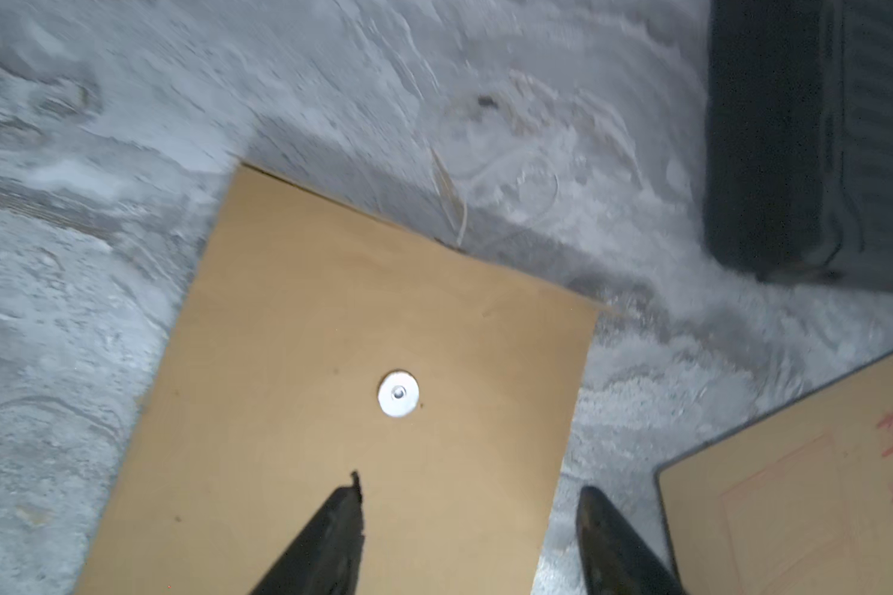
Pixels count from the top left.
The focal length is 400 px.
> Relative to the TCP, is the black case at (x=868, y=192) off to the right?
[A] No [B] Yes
B
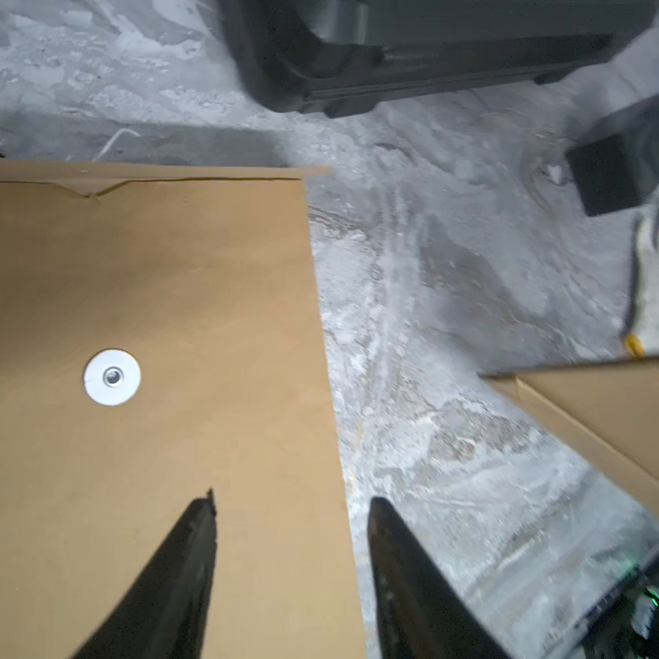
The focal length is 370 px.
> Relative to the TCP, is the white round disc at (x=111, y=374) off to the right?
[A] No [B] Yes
A
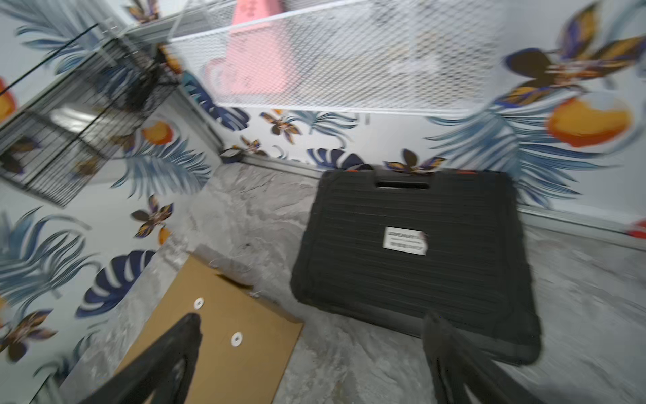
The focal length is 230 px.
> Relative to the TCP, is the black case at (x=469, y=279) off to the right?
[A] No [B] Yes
B
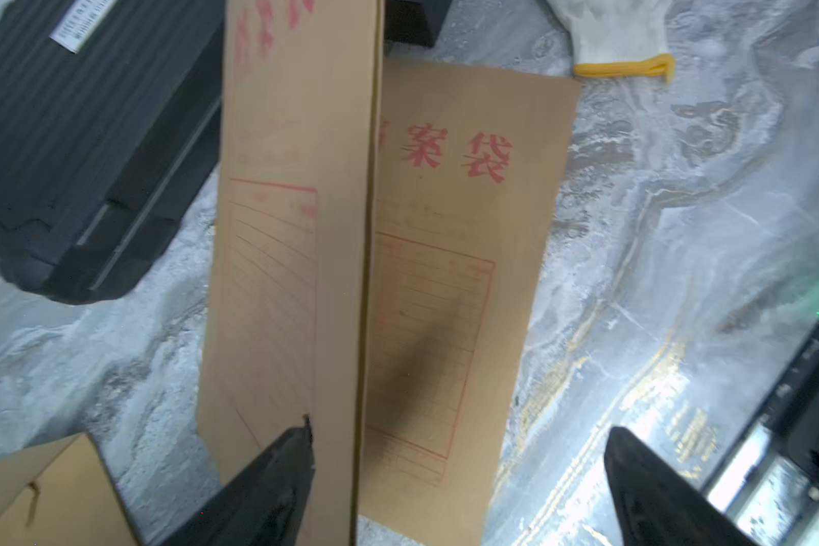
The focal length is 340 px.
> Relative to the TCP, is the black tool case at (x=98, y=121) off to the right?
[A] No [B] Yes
A
